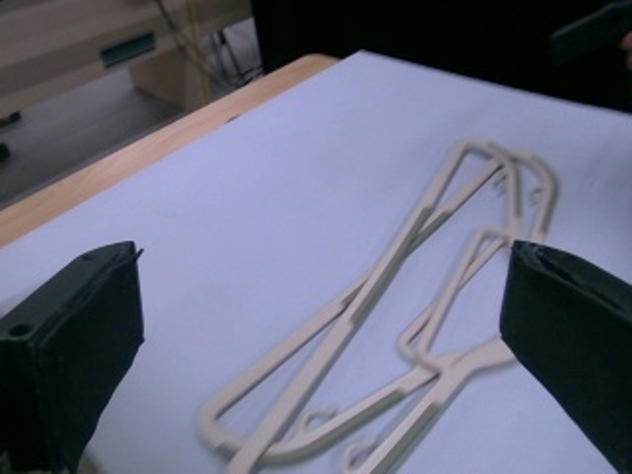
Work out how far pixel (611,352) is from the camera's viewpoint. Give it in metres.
0.071 metres.
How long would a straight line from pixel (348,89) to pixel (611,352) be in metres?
0.578 metres.
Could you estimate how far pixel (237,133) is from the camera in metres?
0.527 metres.
